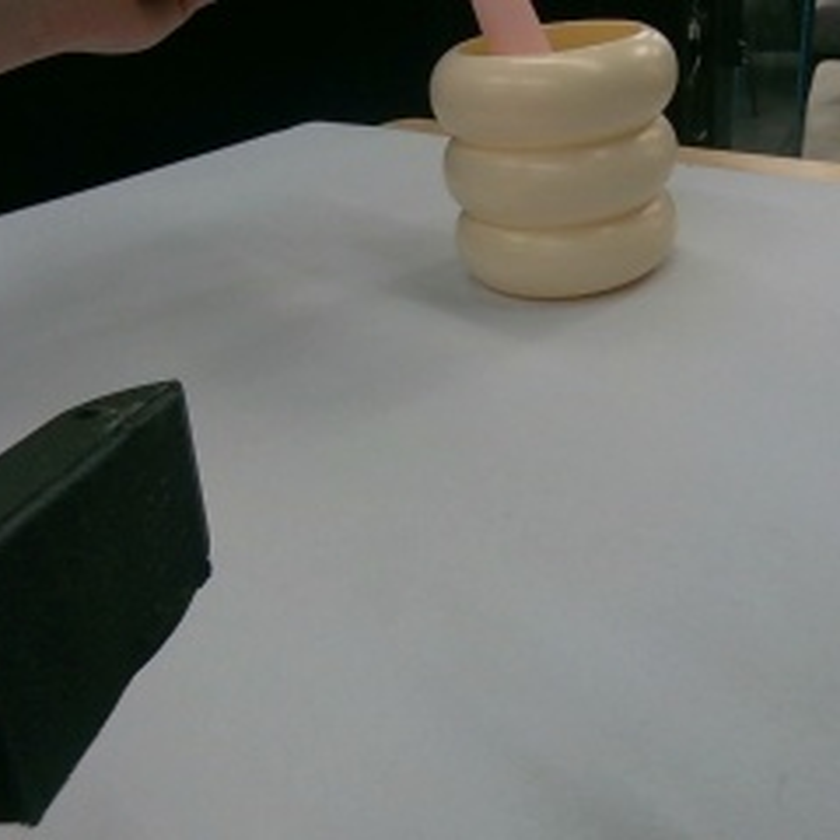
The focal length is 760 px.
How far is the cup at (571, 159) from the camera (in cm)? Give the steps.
True span ≈ 9.5 cm
Edge pixels: (446, 159), (673, 159)
Span in the image = 673 - 446 = 227 px
Depth = focal length × true span / span in the image = 760 × 9.5 / 227 = 31.8 cm
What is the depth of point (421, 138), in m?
0.614
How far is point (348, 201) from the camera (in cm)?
49.5
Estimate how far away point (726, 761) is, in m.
0.151
